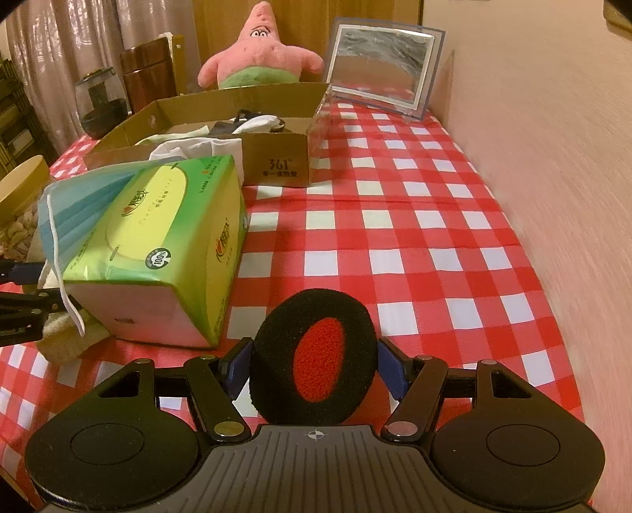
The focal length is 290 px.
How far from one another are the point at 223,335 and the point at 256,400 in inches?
3.46

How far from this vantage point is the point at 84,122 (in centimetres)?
46.4

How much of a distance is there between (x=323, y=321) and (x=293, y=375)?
0.105 ft

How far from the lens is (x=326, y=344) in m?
0.141

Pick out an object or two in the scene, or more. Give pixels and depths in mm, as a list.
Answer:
- red-checked tabletop (415,245): 256 mm

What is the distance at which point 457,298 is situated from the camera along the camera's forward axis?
217mm

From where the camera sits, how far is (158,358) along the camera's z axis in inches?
7.54

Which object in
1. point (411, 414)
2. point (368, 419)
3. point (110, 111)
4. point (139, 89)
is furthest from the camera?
point (110, 111)

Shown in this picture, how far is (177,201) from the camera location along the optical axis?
17.3 cm

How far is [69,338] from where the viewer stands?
164 mm

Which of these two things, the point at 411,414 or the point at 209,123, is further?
the point at 209,123

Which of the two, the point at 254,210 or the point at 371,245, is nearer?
the point at 371,245

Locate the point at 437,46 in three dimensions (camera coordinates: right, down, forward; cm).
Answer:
(19.6, -36.7, 34.2)

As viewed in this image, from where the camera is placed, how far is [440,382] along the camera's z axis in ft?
0.251

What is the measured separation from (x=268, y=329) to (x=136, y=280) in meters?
0.075

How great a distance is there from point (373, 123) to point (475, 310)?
35.0 centimetres

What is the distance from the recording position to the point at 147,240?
0.490 ft

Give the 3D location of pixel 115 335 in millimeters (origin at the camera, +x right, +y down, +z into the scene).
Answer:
(-159, 49, 193)
